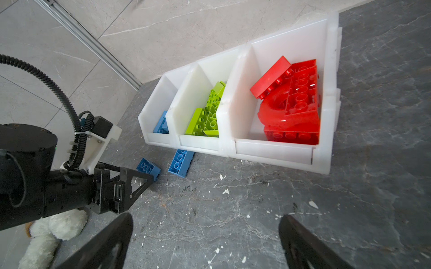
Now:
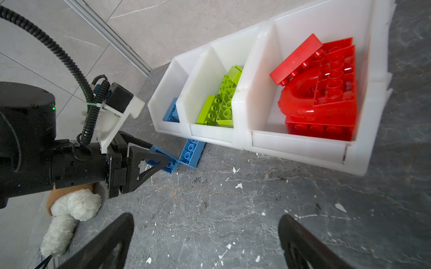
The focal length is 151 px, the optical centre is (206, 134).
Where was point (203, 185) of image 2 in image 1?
[192, 193]
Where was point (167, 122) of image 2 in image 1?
[157, 134]
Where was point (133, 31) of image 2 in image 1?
[124, 48]
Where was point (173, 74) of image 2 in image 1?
[163, 88]
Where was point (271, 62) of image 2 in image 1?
[251, 79]
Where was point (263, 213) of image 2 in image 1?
[248, 215]
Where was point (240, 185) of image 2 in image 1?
[227, 190]
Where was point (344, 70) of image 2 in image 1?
[309, 86]
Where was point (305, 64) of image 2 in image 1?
[278, 81]
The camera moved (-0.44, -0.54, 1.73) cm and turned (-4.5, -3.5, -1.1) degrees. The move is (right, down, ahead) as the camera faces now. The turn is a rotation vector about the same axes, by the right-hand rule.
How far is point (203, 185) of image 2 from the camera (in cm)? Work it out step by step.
Match in image 1: (192, 193)
Lens distortion: small
Without the rotation = (192, 193) rotated by (4.5, 3.5, 1.1) degrees = (201, 179)
Disparity in y = 179 − 185 = -6 px, too small to triangulate
Estimated depth ≈ 25.9 cm
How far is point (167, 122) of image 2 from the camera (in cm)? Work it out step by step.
Match in image 1: (157, 134)
Lens distortion: small
Without the rotation = (157, 134) rotated by (4.5, 3.5, 1.1) degrees = (167, 121)
Disparity in y = 121 − 122 = -1 px, too small to triangulate
Estimated depth ≈ 32.9 cm
